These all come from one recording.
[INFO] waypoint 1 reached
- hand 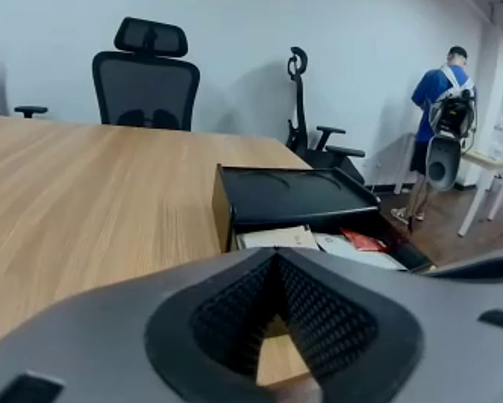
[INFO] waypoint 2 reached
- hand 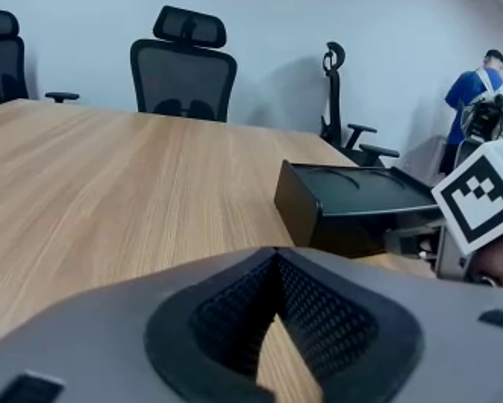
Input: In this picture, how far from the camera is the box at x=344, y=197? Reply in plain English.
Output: About 294 millimeters.
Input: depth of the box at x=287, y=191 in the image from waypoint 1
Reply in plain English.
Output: Roughly 355 millimeters.
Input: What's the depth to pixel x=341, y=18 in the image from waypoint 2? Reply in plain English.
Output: 1203 millimeters or so.
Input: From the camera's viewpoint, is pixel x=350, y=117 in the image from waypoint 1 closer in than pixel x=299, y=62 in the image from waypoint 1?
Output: nope
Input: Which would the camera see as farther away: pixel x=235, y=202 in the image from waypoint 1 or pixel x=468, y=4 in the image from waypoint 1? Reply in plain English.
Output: Pixel x=468, y=4 in the image from waypoint 1 lies farther out.
